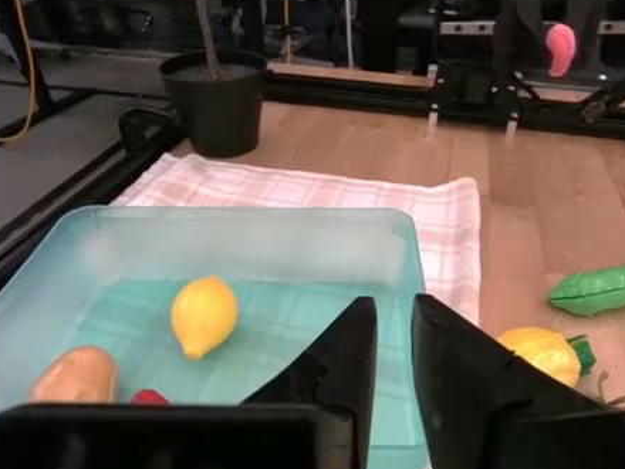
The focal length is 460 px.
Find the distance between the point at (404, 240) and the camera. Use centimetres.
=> about 33.6 cm
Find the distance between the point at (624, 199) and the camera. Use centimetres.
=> about 46.6 cm
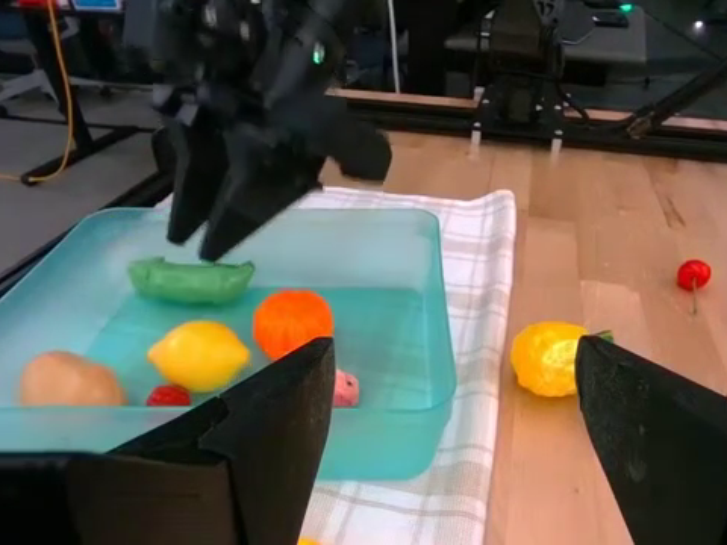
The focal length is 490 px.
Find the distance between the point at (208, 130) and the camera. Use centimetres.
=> about 31.5 cm
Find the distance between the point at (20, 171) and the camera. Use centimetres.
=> about 252.7 cm
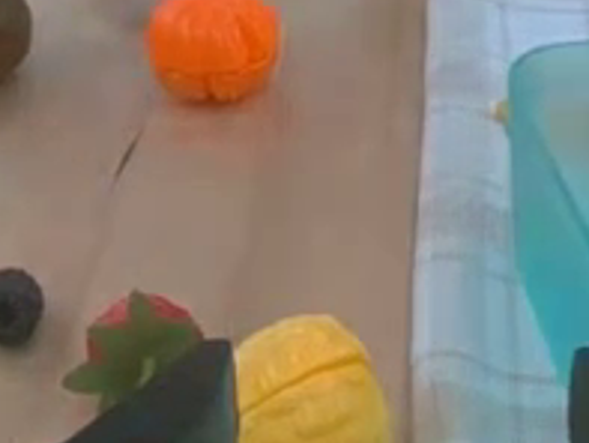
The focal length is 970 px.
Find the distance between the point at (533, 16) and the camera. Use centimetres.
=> about 40.7 cm
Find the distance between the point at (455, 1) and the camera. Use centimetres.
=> about 41.1 cm
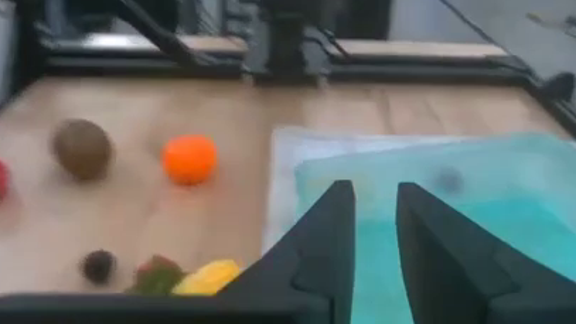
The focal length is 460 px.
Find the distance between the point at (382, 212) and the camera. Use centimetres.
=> about 41.4 cm
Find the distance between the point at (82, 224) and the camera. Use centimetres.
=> about 41.5 cm
